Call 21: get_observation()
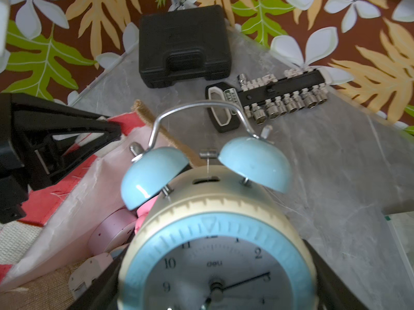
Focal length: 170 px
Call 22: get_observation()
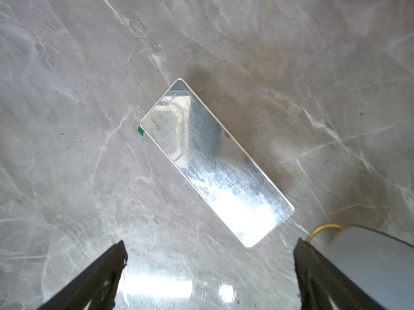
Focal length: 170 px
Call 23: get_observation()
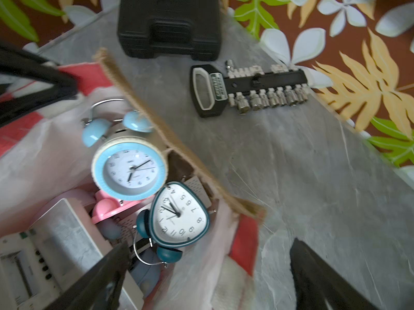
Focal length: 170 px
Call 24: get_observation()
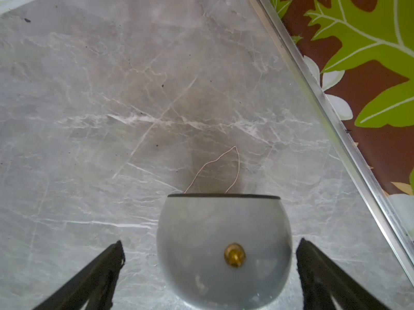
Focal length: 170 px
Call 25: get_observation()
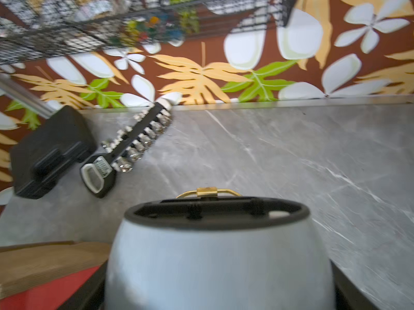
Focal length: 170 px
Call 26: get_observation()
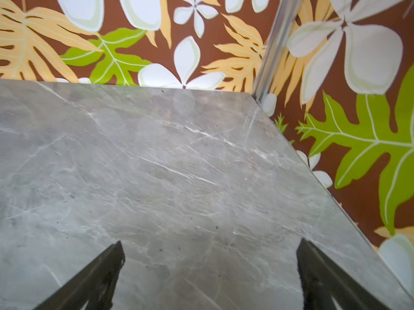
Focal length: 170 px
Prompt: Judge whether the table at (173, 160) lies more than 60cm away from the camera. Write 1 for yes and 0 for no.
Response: 0

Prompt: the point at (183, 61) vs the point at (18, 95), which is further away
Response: I'd go with the point at (183, 61).

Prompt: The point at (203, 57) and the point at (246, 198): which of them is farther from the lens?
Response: The more distant is the point at (203, 57).

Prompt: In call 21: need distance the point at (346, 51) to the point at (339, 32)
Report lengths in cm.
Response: About 4.8cm, straight-line.

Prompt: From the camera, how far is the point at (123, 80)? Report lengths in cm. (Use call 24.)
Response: It's about 19.0cm away.

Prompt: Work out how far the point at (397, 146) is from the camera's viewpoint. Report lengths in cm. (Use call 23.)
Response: The point at (397, 146) sits about 43.9cm away.

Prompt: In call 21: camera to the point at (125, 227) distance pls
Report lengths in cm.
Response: The point at (125, 227) sits about 29.0cm away.

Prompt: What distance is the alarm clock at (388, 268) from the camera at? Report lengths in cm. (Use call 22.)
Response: About 11.9cm.

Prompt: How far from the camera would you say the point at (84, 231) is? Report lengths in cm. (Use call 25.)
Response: Depth: 44.9cm.

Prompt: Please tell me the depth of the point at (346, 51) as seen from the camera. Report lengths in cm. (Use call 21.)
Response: I'd say 40.1cm.

